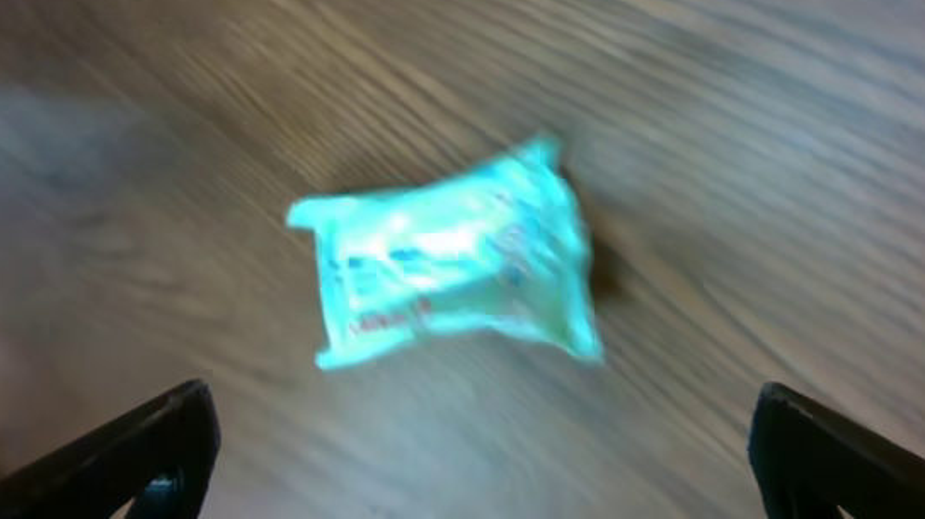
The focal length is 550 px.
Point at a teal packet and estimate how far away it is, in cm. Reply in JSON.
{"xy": [453, 256], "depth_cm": 22.7}
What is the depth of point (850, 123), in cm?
19.7
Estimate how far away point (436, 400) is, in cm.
25.9
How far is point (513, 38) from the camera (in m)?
0.23
